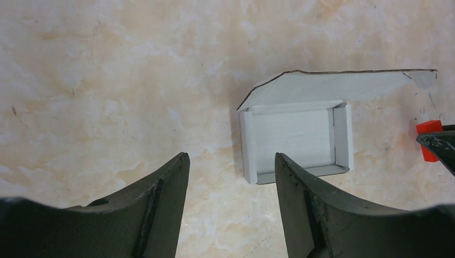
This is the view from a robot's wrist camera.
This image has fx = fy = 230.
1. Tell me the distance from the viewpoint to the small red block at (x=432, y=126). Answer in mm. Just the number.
296
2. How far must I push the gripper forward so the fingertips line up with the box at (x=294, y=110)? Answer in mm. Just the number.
122
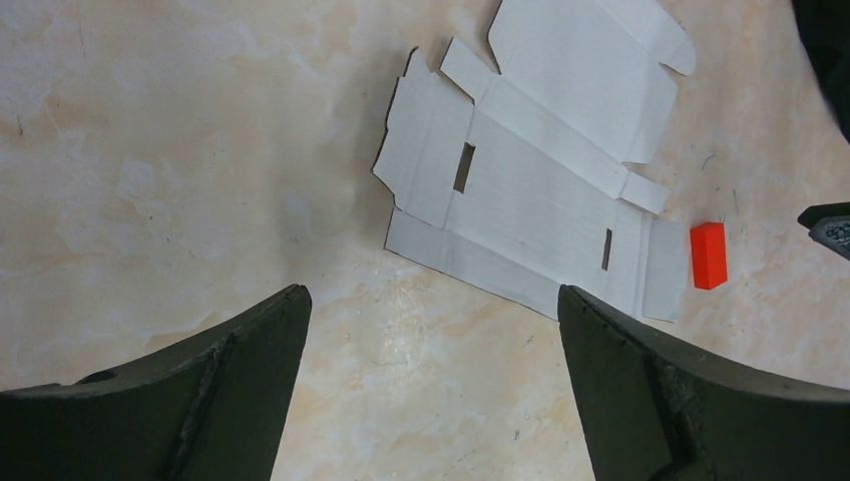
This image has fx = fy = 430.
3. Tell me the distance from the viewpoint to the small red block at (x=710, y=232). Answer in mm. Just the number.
336
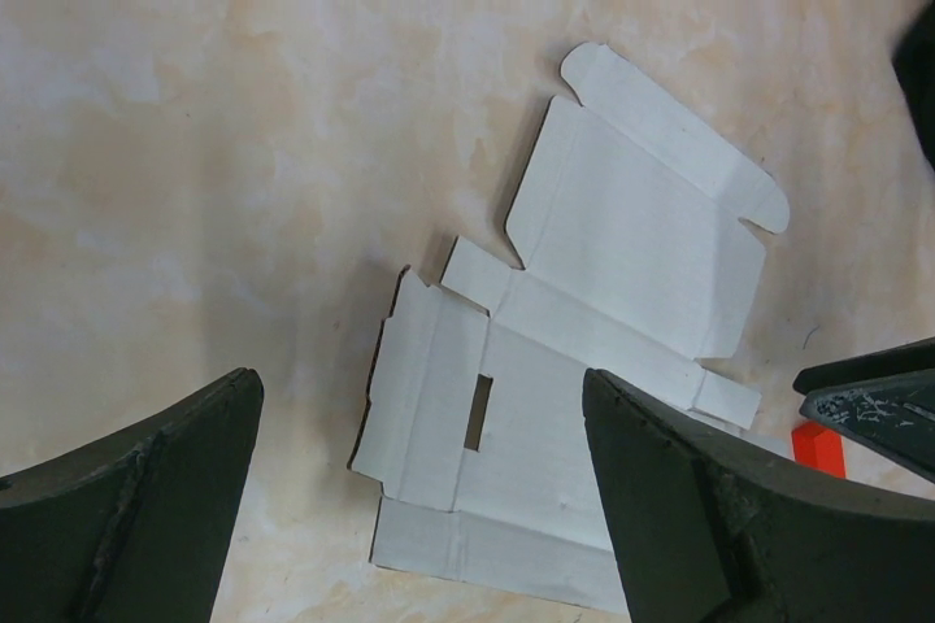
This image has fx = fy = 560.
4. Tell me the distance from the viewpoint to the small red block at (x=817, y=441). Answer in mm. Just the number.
313
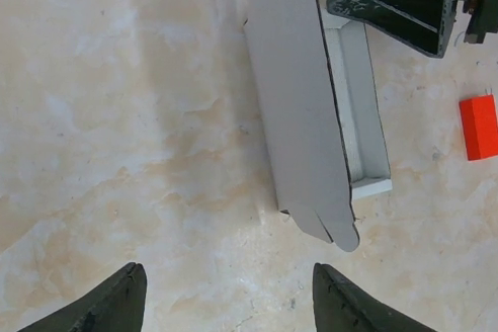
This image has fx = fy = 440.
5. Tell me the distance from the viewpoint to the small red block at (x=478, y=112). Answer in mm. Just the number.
351
